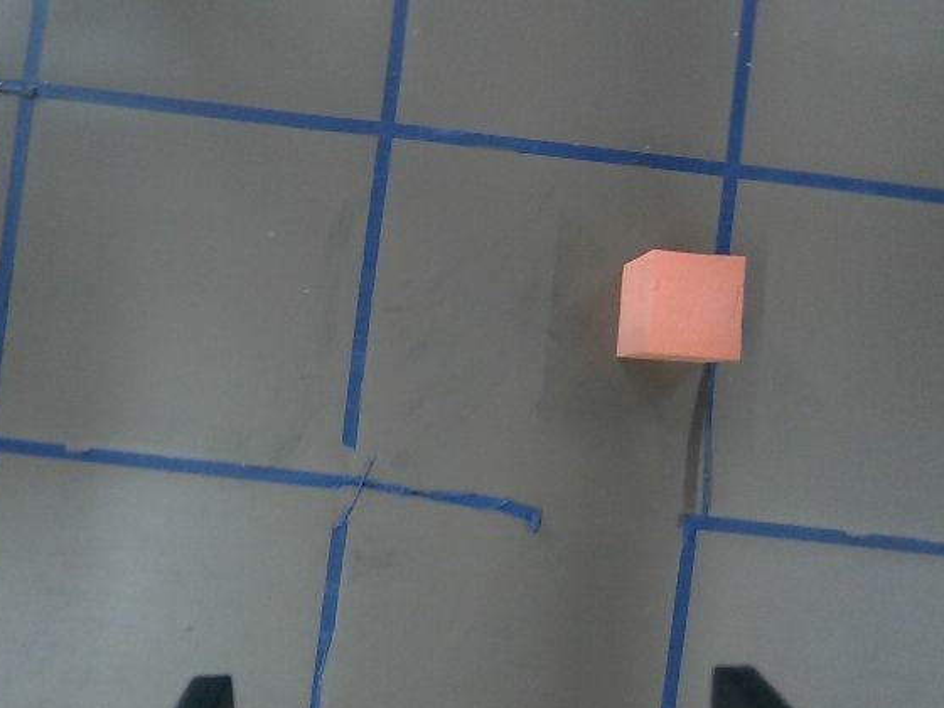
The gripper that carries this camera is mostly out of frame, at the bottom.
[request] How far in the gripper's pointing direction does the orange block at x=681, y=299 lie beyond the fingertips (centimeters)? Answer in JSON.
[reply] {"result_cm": 32.2}
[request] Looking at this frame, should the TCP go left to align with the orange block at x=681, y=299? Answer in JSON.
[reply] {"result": false}
